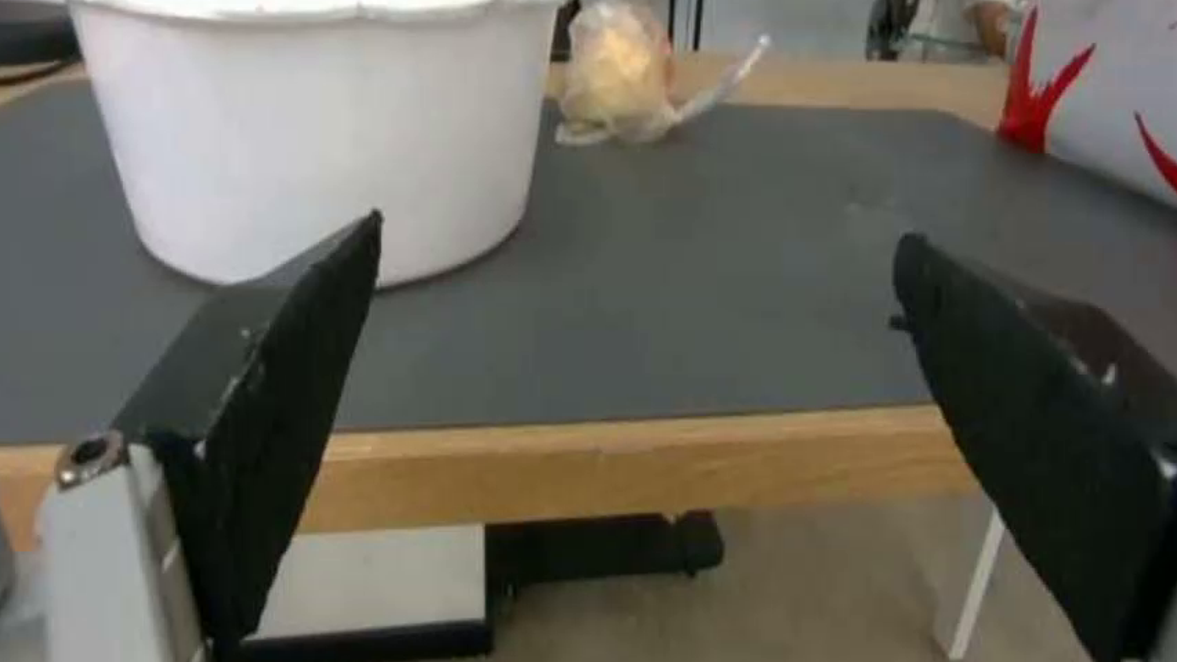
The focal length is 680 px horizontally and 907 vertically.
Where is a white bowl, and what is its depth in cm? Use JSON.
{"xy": [308, 108], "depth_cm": 24.8}
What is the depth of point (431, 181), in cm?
28.5
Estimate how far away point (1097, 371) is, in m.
0.084
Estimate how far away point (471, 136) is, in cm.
29.0
